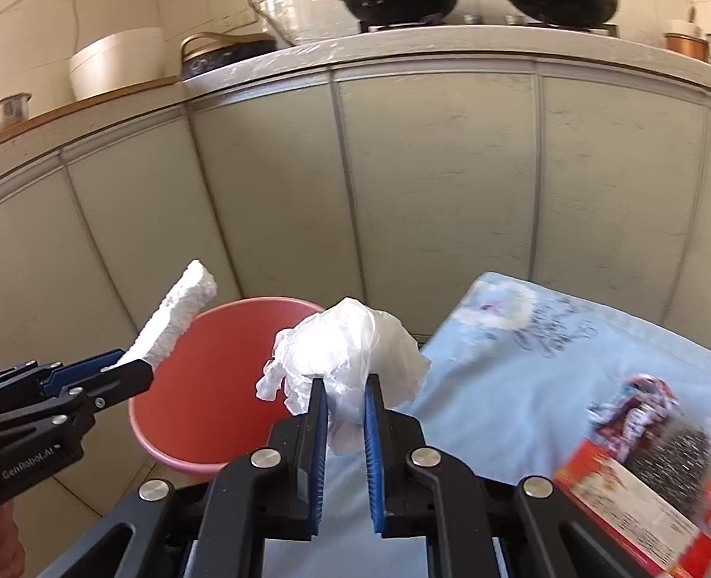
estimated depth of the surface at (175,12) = 1.065 m
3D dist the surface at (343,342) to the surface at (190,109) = 0.859 m
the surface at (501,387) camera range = 0.271 m
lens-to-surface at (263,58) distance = 0.625 m
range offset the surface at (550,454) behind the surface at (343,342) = 0.082 m
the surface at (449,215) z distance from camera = 0.732 m
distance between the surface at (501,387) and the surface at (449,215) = 0.521 m
